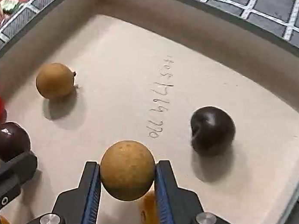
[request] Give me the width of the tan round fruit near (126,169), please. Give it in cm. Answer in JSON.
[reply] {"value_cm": 2.3}
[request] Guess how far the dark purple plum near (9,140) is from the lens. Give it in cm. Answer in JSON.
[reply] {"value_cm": 14.9}
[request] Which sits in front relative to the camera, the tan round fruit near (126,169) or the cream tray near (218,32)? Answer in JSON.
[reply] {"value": "tan round fruit"}
